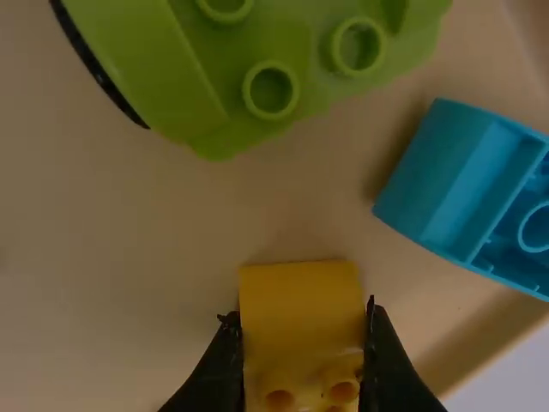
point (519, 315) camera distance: 11.2cm
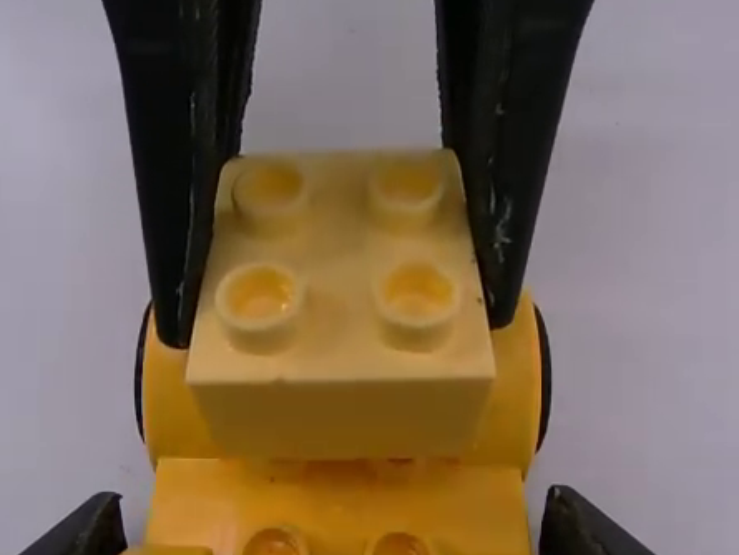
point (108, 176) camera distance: 14.7cm
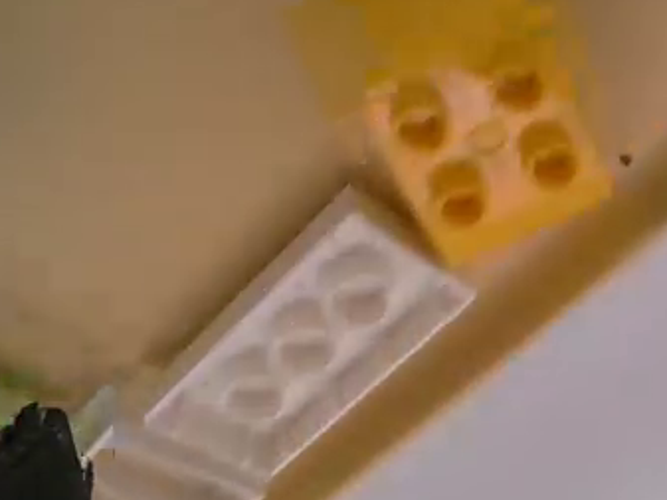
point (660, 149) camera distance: 13.8cm
